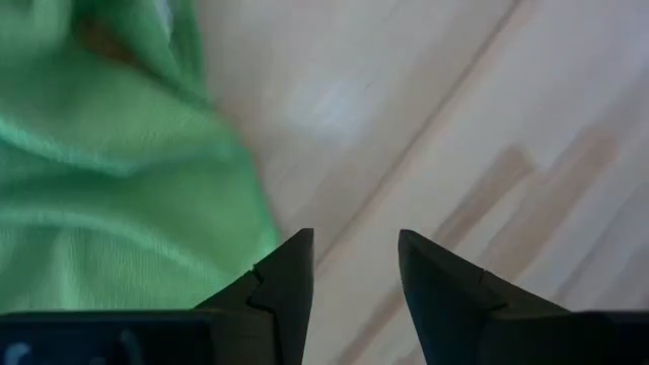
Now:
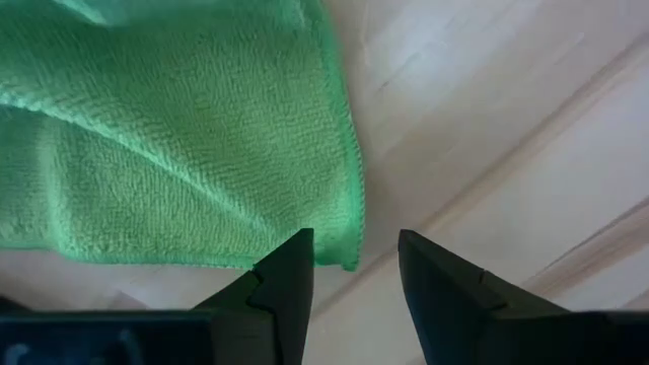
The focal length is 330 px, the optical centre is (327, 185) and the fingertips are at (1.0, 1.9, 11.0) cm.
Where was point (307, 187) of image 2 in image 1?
[242, 247]
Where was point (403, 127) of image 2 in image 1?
[297, 201]
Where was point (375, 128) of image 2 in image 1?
[281, 204]
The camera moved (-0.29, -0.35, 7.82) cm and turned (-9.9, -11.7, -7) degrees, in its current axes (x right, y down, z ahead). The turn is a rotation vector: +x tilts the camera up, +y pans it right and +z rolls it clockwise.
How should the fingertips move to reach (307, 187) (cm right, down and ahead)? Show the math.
In image 1: (242, 247)
Lens distortion: small
With the camera's turn undone = (242, 247) rotated by (9.9, 11.7, 7) degrees = (309, 182)
Parallax in y = 182 - 187 = -5 px, too small to triangulate
Depth ≈ 11.7 cm
Right of the camera = (x - centre x) × depth / focal length = (307 - 327) × 11.7 / 330 = -0.7 cm
Down from the camera = (y - centre y) × depth / focal length = (187 - 185) × 11.7 / 330 = 0.1 cm
Offset = (right, down, depth) - fingertips = (-0.7, 0.1, 11.7) - (1.0, 1.9, 11.0) = (-1.7, -1.8, 0.7) cm
Between the fingers? maybe
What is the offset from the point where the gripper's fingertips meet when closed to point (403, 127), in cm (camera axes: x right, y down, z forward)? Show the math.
In image 1: (297, 201)
Lens distortion: small
With the camera's turn undone = (297, 201) rotated by (9.9, 11.7, 7) degrees = (366, 144)
Parallax in x = 366 - 403 = -37 px
Pixels from centre = 366 - 327 = 39 px
Depth = (focal length × move right - pixels from centre × move ahead) / parallax = (330 × (-0.29) - 39 × 7.82) / (-37) = (-95.7 - 304.98) / (-37) = -400.68 / (-37) = 10.8 cm
Right of the camera = (x - centre x) × depth / focal length = (403 - 327) × 10.8 / 330 = 2.5 cm
Down from the camera = (y - centre y) × depth / focal length = (127 - 185) × 10.8 / 330 = -1.9 cm
Offset = (right, down, depth) - fingertips = (2.5, -1.9, 10.8) - (1.0, 1.9, 11.0) = (1.5, -3.8, -0.2) cm
Between the fingers? no
